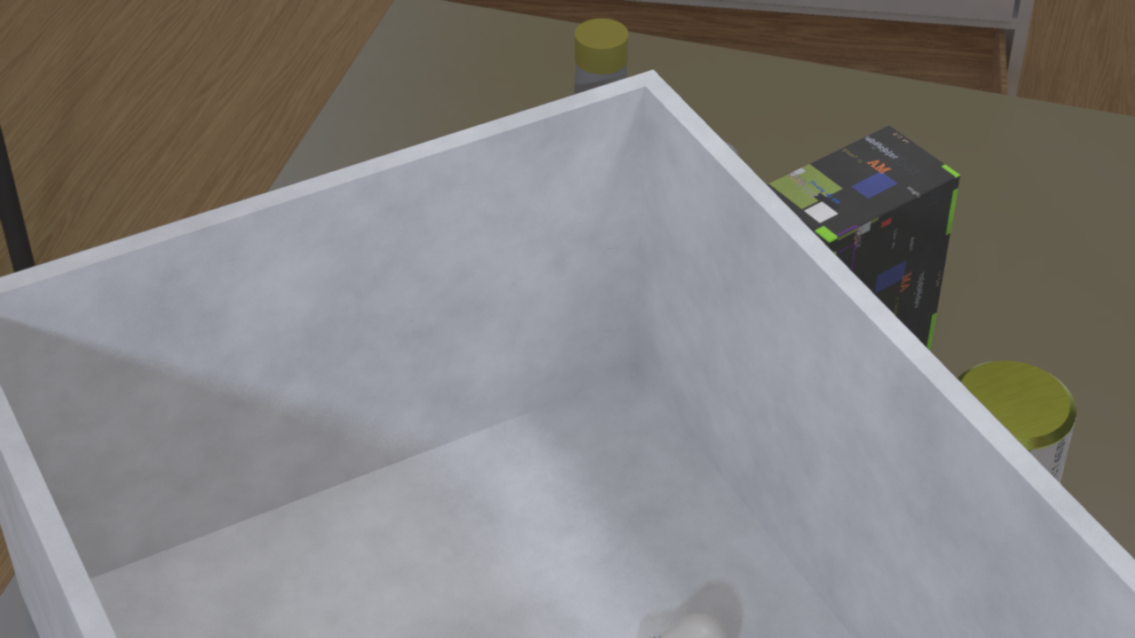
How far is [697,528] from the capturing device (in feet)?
3.660

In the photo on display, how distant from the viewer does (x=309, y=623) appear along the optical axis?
106.5 cm

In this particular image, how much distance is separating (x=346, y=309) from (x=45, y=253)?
1.655 metres

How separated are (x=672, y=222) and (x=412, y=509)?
224mm

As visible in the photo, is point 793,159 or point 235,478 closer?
point 235,478

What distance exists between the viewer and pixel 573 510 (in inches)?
44.32

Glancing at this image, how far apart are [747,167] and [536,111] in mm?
121

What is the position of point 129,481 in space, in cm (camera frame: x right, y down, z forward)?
(-23.8, 8.8, 105.8)

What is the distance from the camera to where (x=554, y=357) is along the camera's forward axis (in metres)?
1.165

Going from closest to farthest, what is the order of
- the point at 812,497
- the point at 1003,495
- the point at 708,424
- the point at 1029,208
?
the point at 1003,495, the point at 812,497, the point at 708,424, the point at 1029,208

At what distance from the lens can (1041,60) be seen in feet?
9.621

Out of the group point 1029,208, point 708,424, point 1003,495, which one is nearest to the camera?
point 1003,495

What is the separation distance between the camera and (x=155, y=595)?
3.544 feet

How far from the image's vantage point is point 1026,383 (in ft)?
3.388

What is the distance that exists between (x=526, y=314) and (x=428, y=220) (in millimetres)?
109

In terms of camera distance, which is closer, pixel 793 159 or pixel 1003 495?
pixel 1003 495

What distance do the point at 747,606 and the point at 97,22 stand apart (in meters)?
2.196

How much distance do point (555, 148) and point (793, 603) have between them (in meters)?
0.283

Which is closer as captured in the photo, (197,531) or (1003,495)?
(1003,495)

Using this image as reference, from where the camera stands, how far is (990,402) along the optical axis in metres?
1.022

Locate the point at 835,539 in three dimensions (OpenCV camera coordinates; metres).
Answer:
(0.143, 0.117, 1.036)

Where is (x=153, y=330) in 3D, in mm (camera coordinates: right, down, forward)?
(-213, 6, 1001)

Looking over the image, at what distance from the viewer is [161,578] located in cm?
108.9
